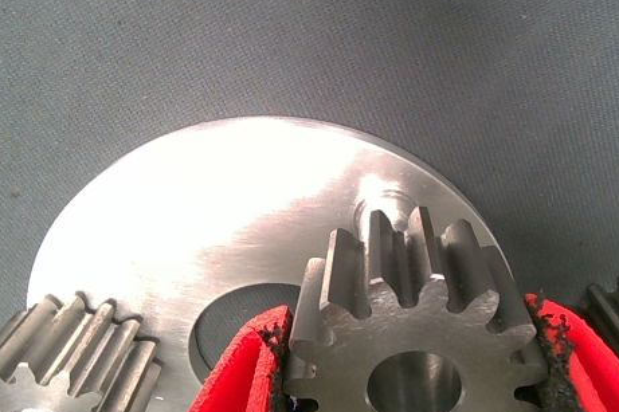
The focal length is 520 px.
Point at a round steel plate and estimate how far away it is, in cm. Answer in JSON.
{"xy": [222, 206], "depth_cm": 12.7}
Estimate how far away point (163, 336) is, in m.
0.141
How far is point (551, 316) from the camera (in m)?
0.081
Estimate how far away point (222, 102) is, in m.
0.123
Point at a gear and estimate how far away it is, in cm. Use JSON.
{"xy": [412, 363], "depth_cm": 8.9}
